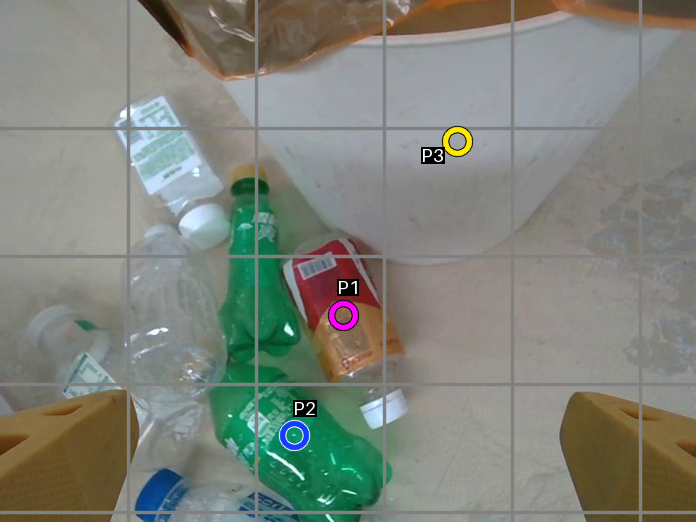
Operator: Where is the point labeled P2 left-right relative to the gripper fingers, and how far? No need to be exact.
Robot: Left 34 millimeters.
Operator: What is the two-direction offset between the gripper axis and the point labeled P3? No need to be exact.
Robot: Right 41 millimeters and up 39 millimeters.
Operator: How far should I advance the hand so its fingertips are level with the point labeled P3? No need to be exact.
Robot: 98 millimeters.
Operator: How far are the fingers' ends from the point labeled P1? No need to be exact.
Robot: 188 millimeters.
